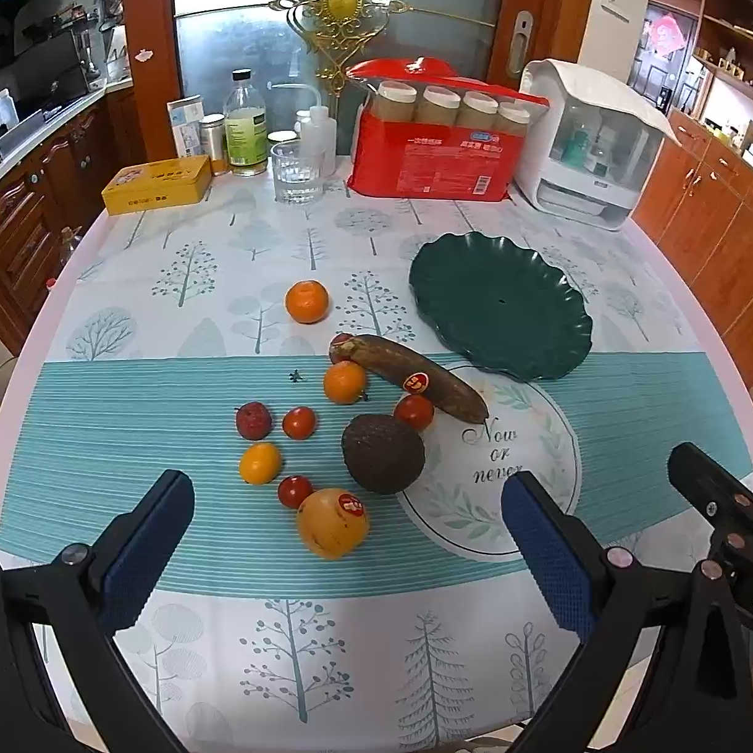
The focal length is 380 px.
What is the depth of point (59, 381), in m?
0.345
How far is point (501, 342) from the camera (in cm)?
40.0
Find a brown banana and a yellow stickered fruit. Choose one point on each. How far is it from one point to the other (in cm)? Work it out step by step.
Brown banana: pixel (398, 364), depth: about 33.8 cm
Yellow stickered fruit: pixel (333, 520), depth: about 24.1 cm
Difference across the image: about 12.0 cm
Depth difference = 33.8 - 24.1 = 9.7 cm
Total distance = sqrt(difference across the image^2 + depth difference^2) = sqrt(12.0^2 + 9.7^2) = 15.4 cm
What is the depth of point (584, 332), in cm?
39.7
